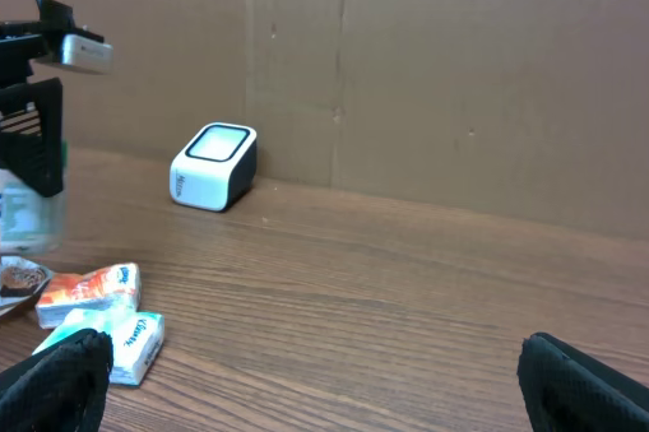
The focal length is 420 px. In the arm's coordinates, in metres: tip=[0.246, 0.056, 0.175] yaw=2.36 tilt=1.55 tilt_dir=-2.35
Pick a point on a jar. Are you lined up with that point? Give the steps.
Jar: pixel (5, 222)
Spot straight below the gripper: below the picture
Error right in the picture ≈ -0.216 m
Error up in the picture ≈ 0.175 m
Picture right, in the arm's axes = (cos(yaw), sin(yaw)) = (cos(2.36), sin(2.36)) = (-0.710, 0.704)
Picture up, in the arm's axes = (-sin(yaw), cos(yaw)) = (-0.704, -0.710)
Move = error right × picture right + error up × picture up = -0.216 × (-0.710, 0.704) + 0.175 × (-0.704, -0.710) = (0.030, -0.276) m
Goal = tip + move = (0.246, 0.056) + (0.030, -0.276) = (0.276, -0.220) m
Length of the move = √(0.030² + (-0.276)²) = 0.278 m
Lined up (within 0.02 m)? 0.278 ≥ 0.02, so no
